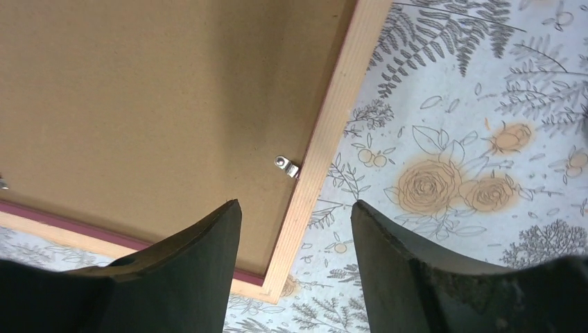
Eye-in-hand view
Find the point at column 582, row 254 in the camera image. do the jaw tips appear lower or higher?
The jaw tips are higher in the camera image.
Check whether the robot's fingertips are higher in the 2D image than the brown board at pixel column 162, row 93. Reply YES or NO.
NO.
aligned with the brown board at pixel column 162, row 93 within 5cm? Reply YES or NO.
NO.
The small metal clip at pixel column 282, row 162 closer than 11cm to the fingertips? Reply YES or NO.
YES.
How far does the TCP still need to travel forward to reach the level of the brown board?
In the pointing direction, the distance still to close between the jaws and the brown board is 6.9cm.
